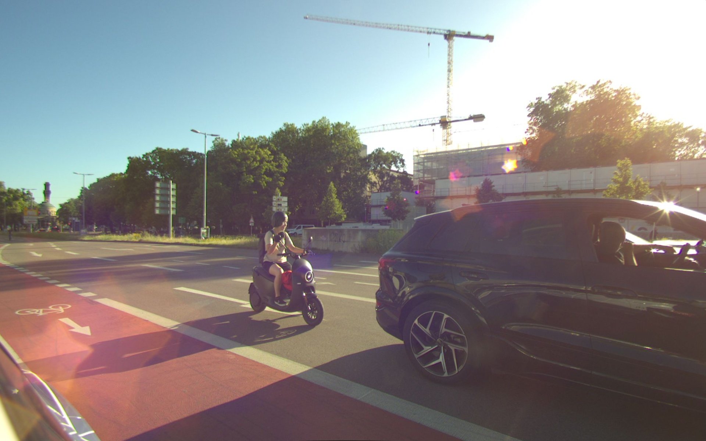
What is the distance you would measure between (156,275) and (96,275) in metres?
1.88

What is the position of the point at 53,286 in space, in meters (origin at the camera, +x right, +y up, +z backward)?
(-7.51, -1.65, -9.35)

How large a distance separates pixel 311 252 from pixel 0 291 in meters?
8.15

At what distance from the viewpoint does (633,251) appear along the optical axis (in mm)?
3236

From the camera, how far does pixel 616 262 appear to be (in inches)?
107

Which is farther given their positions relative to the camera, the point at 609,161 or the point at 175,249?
the point at 609,161

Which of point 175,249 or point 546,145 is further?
point 546,145

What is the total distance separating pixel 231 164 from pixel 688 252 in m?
66.2

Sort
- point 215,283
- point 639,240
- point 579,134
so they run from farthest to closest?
point 579,134 > point 215,283 > point 639,240

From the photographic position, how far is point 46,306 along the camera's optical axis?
696 centimetres

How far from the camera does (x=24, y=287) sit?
30.4 feet

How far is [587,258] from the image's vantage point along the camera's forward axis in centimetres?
275

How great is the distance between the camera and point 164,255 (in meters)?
18.8

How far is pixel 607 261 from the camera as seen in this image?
2720 millimetres

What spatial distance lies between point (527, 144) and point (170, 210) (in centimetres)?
5453

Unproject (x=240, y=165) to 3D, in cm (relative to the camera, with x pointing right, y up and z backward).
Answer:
(-1873, 922, -6433)

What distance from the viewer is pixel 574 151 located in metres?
54.4

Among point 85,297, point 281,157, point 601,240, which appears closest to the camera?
point 601,240

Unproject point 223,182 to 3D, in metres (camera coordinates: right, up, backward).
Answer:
(-21.96, 6.32, -64.97)

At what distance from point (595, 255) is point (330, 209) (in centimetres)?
3848

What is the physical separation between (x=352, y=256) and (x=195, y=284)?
798 centimetres

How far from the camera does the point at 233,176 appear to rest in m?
63.4

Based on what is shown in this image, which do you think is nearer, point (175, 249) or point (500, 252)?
point (500, 252)
